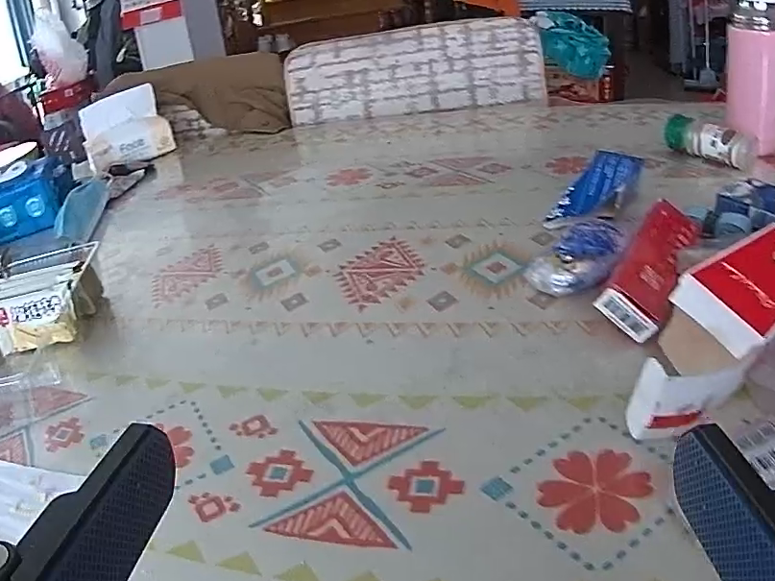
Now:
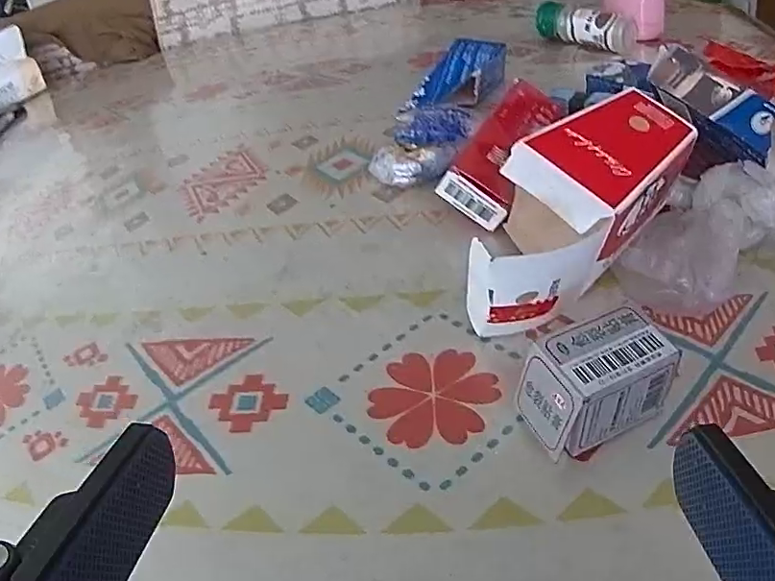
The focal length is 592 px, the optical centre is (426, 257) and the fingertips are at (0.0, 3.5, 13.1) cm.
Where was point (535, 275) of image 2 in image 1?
[695, 391]
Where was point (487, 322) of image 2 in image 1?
[645, 428]
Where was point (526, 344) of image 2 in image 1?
[674, 447]
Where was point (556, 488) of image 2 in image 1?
[700, 571]
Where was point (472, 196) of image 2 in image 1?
[629, 312]
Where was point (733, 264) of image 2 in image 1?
out of view
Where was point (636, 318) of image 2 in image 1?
[774, 431]
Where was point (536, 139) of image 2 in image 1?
[700, 272]
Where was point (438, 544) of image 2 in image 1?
out of view
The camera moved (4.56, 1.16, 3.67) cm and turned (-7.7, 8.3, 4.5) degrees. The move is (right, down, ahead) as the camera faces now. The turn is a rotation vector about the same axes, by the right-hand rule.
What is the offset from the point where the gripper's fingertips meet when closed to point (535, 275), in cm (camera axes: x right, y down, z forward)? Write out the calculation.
Match in image 1: (695, 391)
Lens distortion: too large to triangulate
Depth ≈ 22.5 cm
Right of the camera = (x - centre x) * depth / focal length = (535 - 426) * 22.5 / 592 = 4.1 cm
Down from the camera = (y - centre y) * depth / focal length = (275 - 257) * 22.5 / 592 = 0.7 cm
From the fingertips = (right, down, depth) - fingertips = (4.1, 0.7, 22.5) - (0.0, 3.5, 13.1) = (4.1, -2.8, 9.4) cm
Between the fingers? no
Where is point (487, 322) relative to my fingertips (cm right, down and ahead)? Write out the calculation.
Match in image 1: (645, 428)
Lens distortion: too large to triangulate
Depth ≈ 25.2 cm
Right of the camera = (x - centre x) * depth / focal length = (487 - 426) * 25.2 / 592 = 2.6 cm
Down from the camera = (y - centre y) * depth / focal length = (322 - 257) * 25.2 / 592 = 2.8 cm
From the fingertips = (right, down, depth) - fingertips = (2.6, 2.8, 25.2) - (0.0, 3.5, 13.1) = (2.6, -0.7, 12.1) cm
Between the fingers? no
